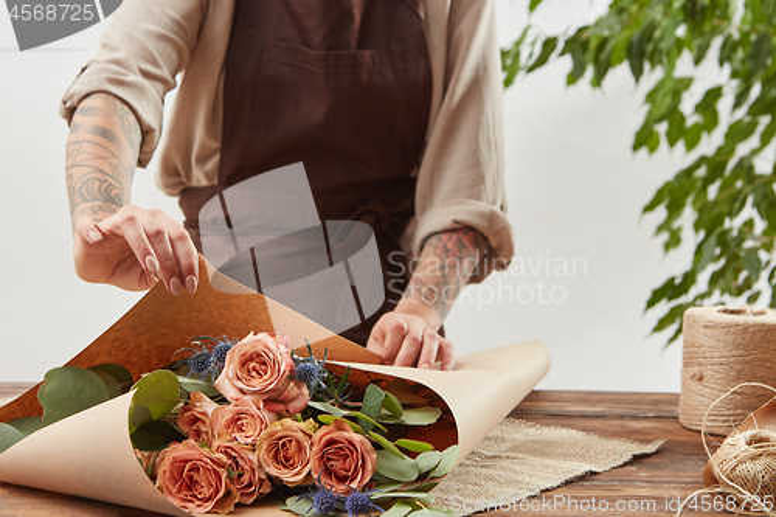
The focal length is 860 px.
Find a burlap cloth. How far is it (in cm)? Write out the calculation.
Position in the image: (530, 463)
Edges: (435, 488), (661, 441)
Apparent size = sqrt((661 - 435)^2 + (488 - 441)^2) = 231 px
True size: about 21.2 cm
Distance from the camera = focal length * true size / apparent size = 860 * 21.2 / 231 = 78.9 cm
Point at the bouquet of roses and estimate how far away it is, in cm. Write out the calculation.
Position in the image: (283, 435)
Edges: (131, 413), (457, 457)
Apparent size = sqrt((457 - 131)^2 + (457 - 413)^2) = 329 px
True size: about 25.4 cm
Distance from the camera = focal length * true size / apparent size = 860 * 25.4 / 329 = 66.4 cm
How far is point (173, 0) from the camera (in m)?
1.06
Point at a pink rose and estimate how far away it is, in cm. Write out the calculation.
Position in the image: (263, 374)
Edges: (227, 353), (306, 401)
Apparent size = sqrt((306 - 227)^2 + (401 - 353)^2) = 92 px
True size: about 7.3 cm
Distance from the camera = focal length * true size / apparent size = 860 * 7.3 / 92 = 68.2 cm
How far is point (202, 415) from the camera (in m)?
0.67
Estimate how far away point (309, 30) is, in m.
1.15
